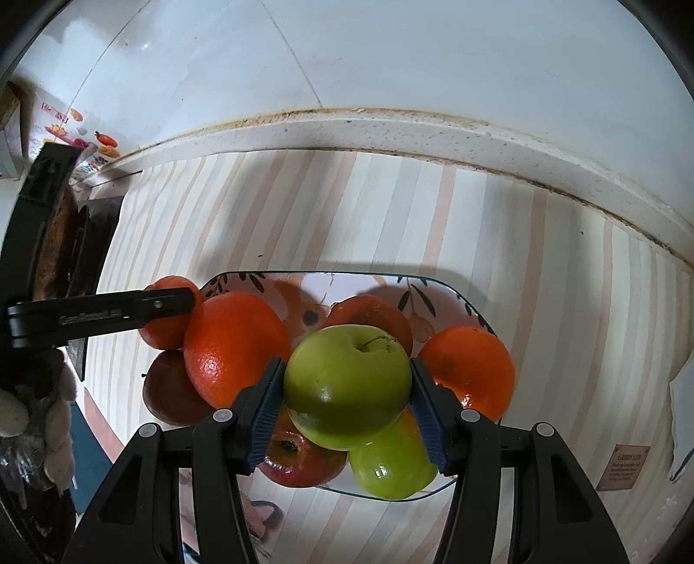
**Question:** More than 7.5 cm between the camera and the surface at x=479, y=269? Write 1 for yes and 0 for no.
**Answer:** 1

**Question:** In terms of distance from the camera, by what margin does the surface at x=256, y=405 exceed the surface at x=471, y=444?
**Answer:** About 2.1 cm.

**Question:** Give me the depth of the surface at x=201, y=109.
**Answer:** About 22.0 cm.

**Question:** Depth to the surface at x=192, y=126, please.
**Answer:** About 25.6 cm.

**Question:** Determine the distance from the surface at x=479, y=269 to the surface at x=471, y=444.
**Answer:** About 15.5 cm.

